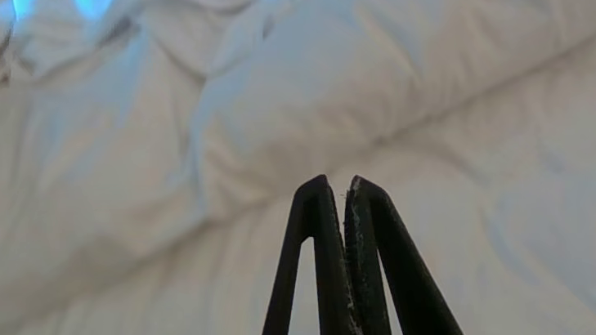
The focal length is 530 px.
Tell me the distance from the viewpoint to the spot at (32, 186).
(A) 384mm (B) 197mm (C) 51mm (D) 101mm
(A) 384mm

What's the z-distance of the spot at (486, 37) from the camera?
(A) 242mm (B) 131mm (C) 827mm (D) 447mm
(D) 447mm

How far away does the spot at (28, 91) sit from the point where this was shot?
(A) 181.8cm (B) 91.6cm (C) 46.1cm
(C) 46.1cm

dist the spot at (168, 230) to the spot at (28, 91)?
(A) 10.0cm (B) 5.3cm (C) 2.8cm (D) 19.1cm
(D) 19.1cm

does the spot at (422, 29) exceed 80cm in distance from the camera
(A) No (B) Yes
(A) No

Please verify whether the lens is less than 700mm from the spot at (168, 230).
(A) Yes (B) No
(A) Yes

